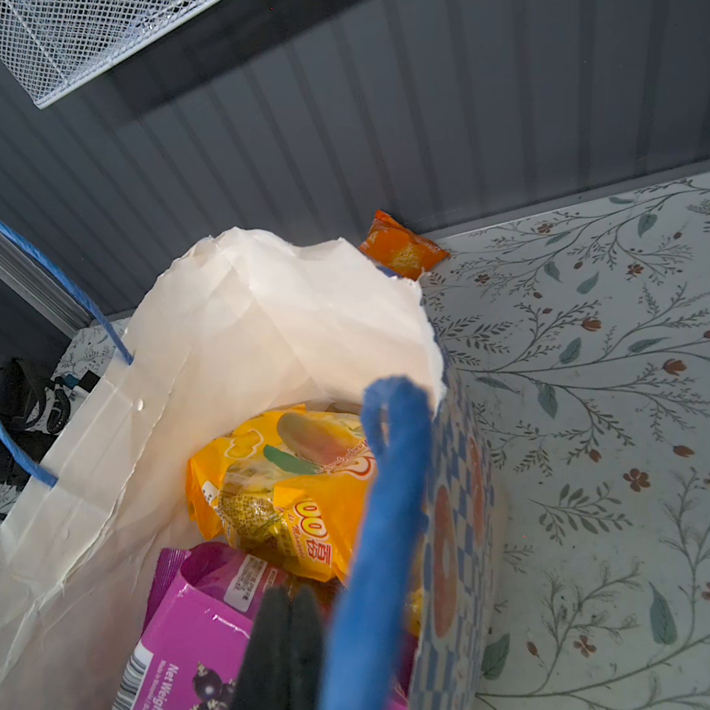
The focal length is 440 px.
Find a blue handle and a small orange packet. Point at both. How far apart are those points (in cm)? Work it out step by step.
Blue handle: pixel (362, 645), depth ≈ 7.8 cm
Small orange packet: pixel (393, 245), depth ≈ 57.0 cm
Gap in the image plane ≈ 22.4 cm
Depth gap = 57.0 - 7.8 = 49.2 cm
Distance = √(gap in the image plane² + depth gap²) = √(22.4² + 49.2²) = 54.1 cm
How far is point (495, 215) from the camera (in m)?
0.597
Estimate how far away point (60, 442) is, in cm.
24.5
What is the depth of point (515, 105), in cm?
49.1
